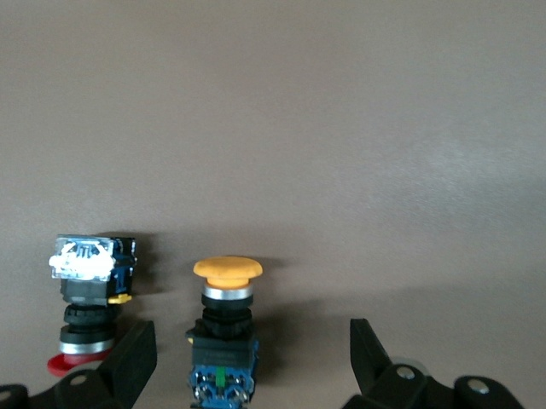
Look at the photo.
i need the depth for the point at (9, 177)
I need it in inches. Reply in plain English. 8.6 in, roughly.
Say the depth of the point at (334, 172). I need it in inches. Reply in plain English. Its depth is about 8.2 in.
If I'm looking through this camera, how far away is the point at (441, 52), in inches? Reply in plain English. Close to 8.1 in.
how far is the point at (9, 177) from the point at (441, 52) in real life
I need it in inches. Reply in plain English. I get 11.5 in.
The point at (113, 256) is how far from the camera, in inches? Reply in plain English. The depth is 7.4 in.
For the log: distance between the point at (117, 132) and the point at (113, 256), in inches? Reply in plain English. Roughly 3.3 in.
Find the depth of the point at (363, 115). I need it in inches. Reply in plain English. I'd estimate 8.1 in.
